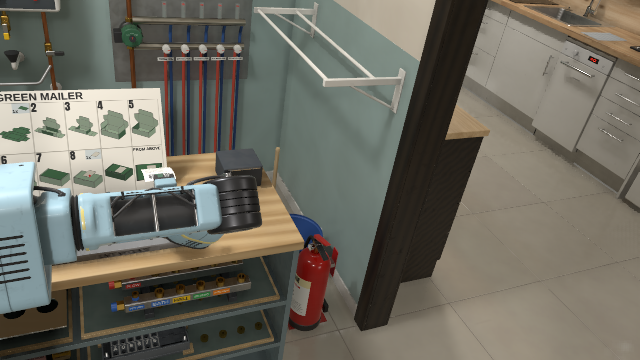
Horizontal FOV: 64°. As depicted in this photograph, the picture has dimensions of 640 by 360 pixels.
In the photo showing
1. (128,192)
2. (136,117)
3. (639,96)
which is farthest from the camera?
(639,96)

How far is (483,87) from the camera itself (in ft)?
15.689

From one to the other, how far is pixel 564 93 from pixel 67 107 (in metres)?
3.607

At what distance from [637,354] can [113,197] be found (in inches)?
100.00

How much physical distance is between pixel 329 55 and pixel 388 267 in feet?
3.200

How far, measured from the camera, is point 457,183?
2.297 metres

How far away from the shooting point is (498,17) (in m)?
4.433

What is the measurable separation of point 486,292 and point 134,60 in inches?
81.57

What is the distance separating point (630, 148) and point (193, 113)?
2.886 m

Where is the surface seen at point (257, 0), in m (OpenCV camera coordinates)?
(-0.309, -0.888, 2.517)

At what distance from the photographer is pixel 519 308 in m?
2.528

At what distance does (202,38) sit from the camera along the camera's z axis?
2.510 m

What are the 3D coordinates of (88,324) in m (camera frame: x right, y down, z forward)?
(-0.609, 0.380, 1.338)

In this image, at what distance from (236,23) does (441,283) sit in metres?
1.651

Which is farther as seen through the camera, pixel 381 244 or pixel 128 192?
pixel 381 244

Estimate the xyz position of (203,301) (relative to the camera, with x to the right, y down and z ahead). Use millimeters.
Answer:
(-334, 348, 1458)

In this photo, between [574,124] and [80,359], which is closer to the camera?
[80,359]

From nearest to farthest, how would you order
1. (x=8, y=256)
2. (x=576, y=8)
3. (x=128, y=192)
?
(x=8, y=256) < (x=128, y=192) < (x=576, y=8)

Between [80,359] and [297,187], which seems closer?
[80,359]

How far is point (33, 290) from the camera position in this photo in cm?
68.1

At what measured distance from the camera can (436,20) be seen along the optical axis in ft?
5.098

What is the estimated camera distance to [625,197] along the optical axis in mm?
3528

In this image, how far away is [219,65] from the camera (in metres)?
2.560
